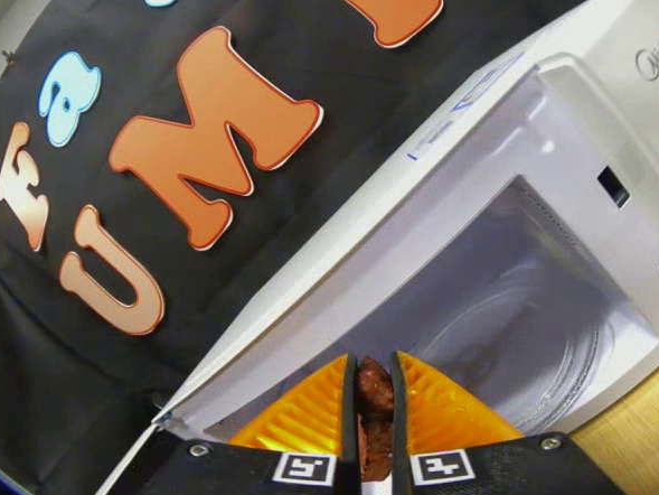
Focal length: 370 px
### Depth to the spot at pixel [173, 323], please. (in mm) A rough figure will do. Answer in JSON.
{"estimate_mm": 719}

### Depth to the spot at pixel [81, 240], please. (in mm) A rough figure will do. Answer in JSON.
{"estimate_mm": 657}

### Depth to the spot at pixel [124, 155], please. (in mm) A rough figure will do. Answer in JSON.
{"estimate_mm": 588}

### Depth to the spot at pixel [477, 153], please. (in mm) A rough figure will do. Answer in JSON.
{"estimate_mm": 124}

